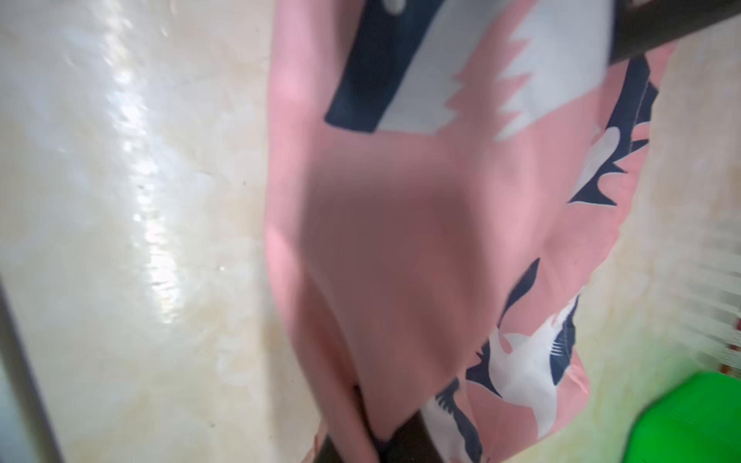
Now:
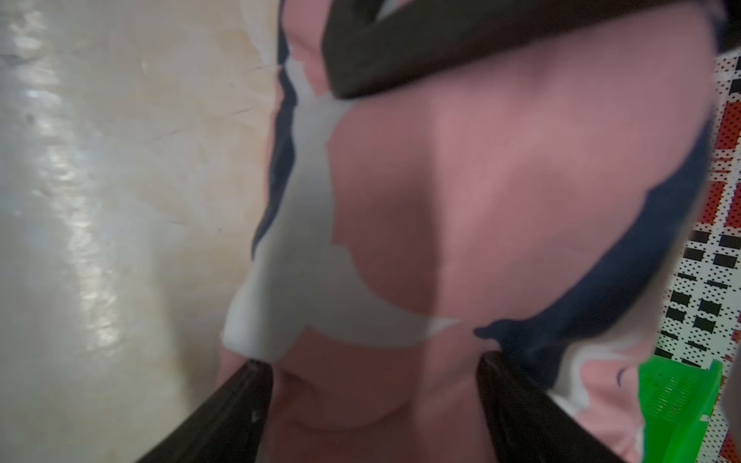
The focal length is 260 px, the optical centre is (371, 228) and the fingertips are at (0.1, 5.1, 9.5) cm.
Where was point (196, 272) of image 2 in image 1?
[221, 225]
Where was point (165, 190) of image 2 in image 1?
[192, 137]
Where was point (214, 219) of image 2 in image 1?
[238, 171]
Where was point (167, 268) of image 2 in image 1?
[196, 220]
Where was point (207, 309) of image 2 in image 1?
[232, 264]
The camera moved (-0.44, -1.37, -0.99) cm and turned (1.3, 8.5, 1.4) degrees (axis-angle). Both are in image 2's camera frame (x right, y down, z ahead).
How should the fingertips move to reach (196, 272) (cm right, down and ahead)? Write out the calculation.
Match in image 1: (221, 225)
Lens distortion: small, but non-square pixels can throw off triangulation
Depth by eye ≈ 10.4 cm
Right of the camera ≈ -7.0 cm
Down from the camera ≈ 1.6 cm
From the fingertips = (right, down, depth) − fingertips = (-7.0, 1.6, 10.4) − (0.1, 5.1, 9.5) = (-7.1, -3.5, 0.9) cm
Is that point where the fingertips would close? no
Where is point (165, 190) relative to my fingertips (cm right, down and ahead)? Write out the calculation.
Match in image 1: (192, 137)
Lens distortion: small
Without the rotation = (192, 137) rotated by (-1.3, -8.5, -1.4) degrees = (128, 138)
Disparity in y = 138 − 190 = -52 px
Pixels from centre = 138 − 228 = -90 px
Depth = (focal length × move down − pixels from centre × move ahead) / disparity = (260 × (-1.37) − (-90) × (-0.99)) / (-52) = (-356.2 − 89.1) / (-52) = -445.3 / (-52) = 8.6 cm
Right of the camera = (x − centre x) × depth / focal length = (165 − 371) × 8.6 / 260 = -6.8 cm
Down from the camera = (y − centre y) × depth / focal length = (190 − 228) × 8.6 / 260 = -1.3 cm
From the fingertips = (right, down, depth) − fingertips = (-6.8, -1.3, 8.6) − (0.1, 5.1, 9.5) = (-6.9, -6.4, -0.9) cm
Is that point where the fingertips would close? no
